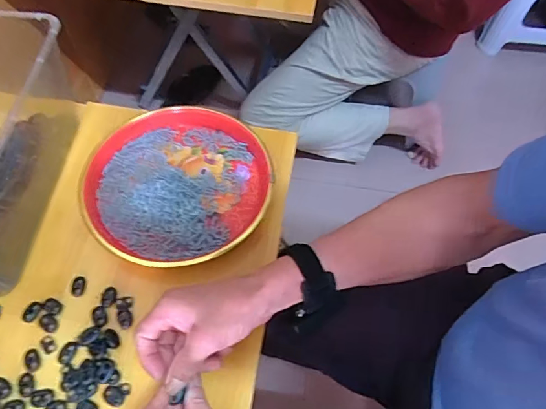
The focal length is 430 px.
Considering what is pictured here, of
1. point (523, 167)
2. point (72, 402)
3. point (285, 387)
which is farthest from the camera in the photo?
point (285, 387)

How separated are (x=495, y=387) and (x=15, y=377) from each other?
422 millimetres

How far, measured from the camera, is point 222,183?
53.2cm

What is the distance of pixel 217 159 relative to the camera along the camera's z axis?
550mm

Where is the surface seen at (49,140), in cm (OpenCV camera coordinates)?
(-28.4, -8.2, 54.9)

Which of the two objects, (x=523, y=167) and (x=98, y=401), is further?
(x=98, y=401)

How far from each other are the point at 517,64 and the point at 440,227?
100.8 cm

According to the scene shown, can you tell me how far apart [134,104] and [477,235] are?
40.55 inches

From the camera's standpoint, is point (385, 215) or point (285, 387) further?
point (285, 387)

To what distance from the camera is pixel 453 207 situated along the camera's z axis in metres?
0.400

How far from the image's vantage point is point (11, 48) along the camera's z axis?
70.0 centimetres

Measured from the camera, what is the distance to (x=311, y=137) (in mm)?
979

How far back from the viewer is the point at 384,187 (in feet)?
3.547

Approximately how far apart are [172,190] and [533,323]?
0.378m

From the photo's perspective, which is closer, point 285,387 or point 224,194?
point 224,194

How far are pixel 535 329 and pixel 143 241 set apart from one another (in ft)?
1.245

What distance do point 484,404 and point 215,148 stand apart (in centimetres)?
39.6

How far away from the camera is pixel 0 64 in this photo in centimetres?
71.5

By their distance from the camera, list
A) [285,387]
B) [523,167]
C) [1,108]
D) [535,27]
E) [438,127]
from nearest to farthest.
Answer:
[523,167]
[1,108]
[285,387]
[438,127]
[535,27]

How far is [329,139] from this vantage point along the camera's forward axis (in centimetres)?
98.7

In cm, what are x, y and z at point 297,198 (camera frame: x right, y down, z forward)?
(6.0, -1.7, 105.7)

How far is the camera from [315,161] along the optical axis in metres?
1.100

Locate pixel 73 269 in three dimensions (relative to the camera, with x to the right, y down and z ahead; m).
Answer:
(-0.217, 0.071, 0.475)
